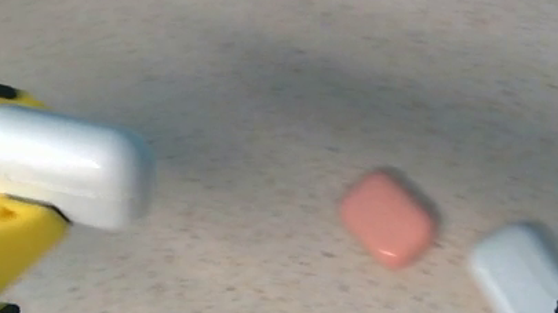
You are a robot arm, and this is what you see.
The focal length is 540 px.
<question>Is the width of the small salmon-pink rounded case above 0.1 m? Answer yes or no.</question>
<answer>no</answer>
